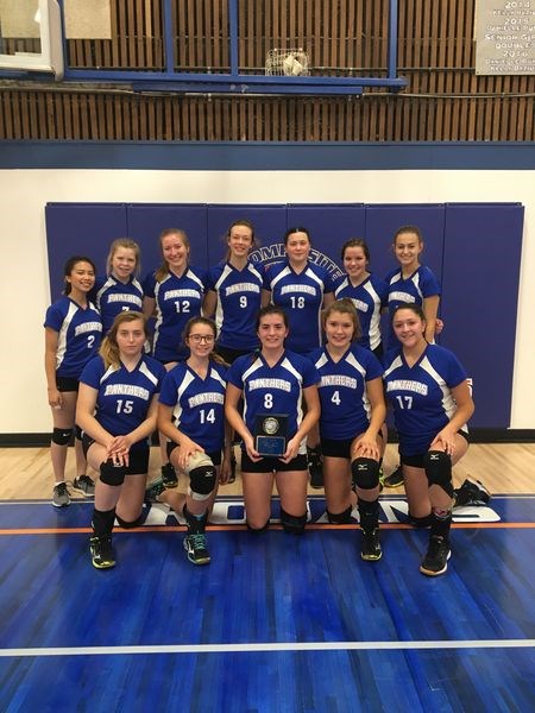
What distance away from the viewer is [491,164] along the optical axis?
5.11 metres

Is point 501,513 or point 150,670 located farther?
point 501,513

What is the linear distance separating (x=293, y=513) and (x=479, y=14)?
14.7 ft

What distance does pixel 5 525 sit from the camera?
364 centimetres

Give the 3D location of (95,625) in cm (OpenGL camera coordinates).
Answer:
(-78, -122, -262)

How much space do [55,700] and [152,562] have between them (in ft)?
3.41

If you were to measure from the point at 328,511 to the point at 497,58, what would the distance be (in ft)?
13.7

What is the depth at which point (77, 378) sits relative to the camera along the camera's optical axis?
4.09 meters

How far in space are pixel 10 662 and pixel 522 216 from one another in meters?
4.89

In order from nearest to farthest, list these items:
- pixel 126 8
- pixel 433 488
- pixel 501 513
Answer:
pixel 433 488
pixel 501 513
pixel 126 8

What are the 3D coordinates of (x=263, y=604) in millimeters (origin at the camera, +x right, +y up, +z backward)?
(-20, -1192, -2781)

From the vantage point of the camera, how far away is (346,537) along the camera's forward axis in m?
3.44

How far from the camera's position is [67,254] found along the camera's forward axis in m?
4.98

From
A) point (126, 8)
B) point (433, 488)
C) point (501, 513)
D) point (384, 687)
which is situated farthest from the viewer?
point (126, 8)

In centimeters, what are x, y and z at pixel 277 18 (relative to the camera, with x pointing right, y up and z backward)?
(9, 291, -498)

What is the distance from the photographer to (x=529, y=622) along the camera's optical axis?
2.64 m

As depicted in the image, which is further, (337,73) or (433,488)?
(337,73)

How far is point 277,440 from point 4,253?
3.29 meters

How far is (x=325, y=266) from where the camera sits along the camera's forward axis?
16.7 ft

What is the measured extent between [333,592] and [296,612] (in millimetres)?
253

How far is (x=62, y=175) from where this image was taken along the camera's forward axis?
5027 millimetres

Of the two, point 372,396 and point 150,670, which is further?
point 372,396

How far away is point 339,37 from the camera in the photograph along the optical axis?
5.03 metres
